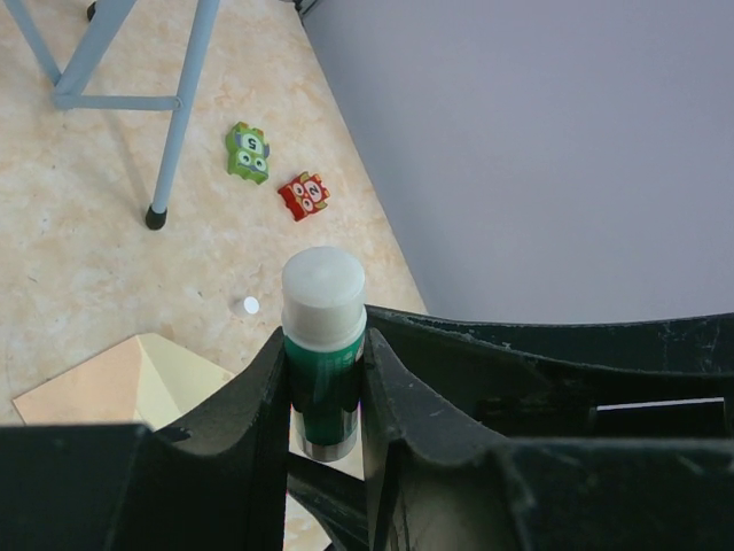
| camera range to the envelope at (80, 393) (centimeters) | 39.3 |
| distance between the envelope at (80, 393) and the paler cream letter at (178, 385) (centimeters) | 8.8 |
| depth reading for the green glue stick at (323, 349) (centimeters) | 11.4 |
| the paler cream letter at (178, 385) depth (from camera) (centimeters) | 45.9 |
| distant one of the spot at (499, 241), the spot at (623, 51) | spot at (499, 241) |
